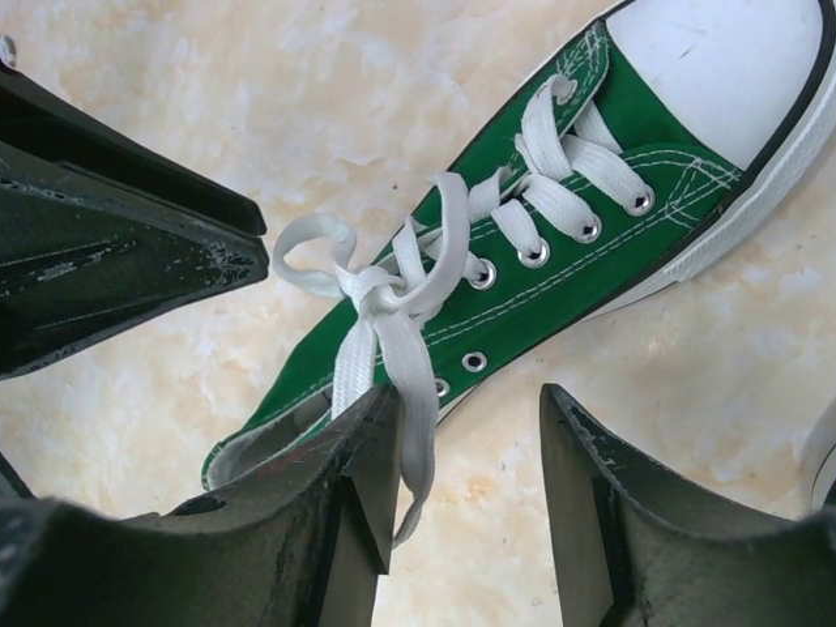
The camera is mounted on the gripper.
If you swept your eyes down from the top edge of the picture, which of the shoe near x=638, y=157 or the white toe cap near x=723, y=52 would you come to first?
The white toe cap

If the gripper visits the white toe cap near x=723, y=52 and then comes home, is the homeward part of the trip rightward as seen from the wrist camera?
No

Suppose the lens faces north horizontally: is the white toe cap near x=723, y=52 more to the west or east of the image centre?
East

